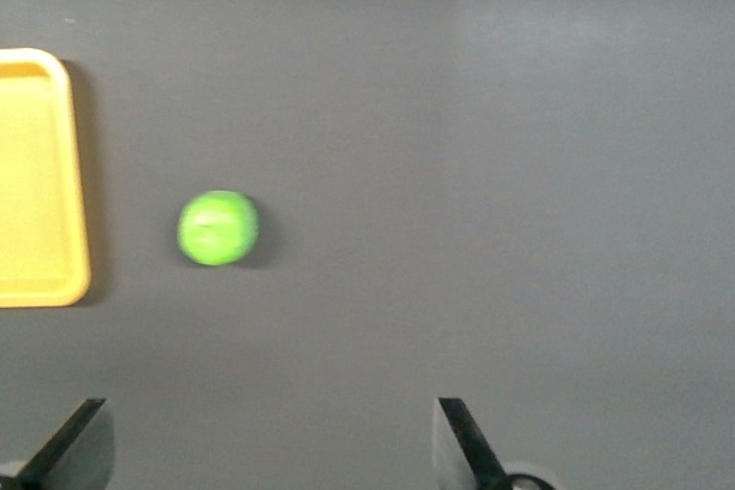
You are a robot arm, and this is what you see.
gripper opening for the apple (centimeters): 8.2
